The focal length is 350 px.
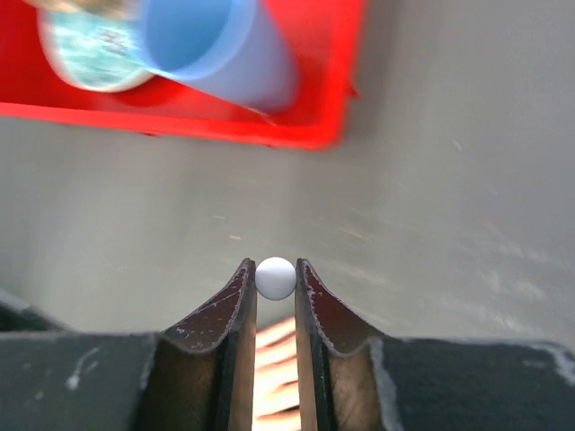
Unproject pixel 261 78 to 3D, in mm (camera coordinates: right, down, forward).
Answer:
(-19, -103, 259)

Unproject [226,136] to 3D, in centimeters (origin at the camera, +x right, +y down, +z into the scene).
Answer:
(-4.6, -6.3, 27.0)

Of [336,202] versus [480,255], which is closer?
[480,255]

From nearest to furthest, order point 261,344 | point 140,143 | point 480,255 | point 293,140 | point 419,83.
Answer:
point 293,140 < point 480,255 < point 419,83 < point 261,344 < point 140,143

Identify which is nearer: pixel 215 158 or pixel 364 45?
pixel 364 45

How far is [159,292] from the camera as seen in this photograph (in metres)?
0.39

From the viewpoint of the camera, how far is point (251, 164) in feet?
1.15

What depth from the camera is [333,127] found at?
236 millimetres

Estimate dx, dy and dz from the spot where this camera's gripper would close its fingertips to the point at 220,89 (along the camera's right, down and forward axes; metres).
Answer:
(-0.044, -0.112, 0.101)

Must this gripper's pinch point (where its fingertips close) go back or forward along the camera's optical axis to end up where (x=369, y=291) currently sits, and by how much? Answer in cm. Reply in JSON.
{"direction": "forward", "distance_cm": 15.4}

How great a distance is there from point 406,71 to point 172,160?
253 mm

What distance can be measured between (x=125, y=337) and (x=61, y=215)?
502 millimetres

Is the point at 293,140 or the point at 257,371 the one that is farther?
the point at 257,371

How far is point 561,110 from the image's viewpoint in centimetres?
25.4

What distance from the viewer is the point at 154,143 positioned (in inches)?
15.65

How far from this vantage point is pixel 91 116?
1.075 feet

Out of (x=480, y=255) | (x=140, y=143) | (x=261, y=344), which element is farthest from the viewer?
(x=140, y=143)

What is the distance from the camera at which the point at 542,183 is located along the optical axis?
0.26 metres

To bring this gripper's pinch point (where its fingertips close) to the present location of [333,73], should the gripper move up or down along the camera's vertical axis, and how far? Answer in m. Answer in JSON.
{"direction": "up", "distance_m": 0.119}

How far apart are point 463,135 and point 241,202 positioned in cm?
20.7

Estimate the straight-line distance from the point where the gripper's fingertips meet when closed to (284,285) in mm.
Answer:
21

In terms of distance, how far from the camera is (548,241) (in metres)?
0.26

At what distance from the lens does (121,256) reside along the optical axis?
412 millimetres

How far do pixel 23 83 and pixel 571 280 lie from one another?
0.60 m

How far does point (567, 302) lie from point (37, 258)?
0.58 metres

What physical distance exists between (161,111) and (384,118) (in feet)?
0.80

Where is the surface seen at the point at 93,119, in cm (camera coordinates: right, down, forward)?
(-18.1, -9.2, 32.6)
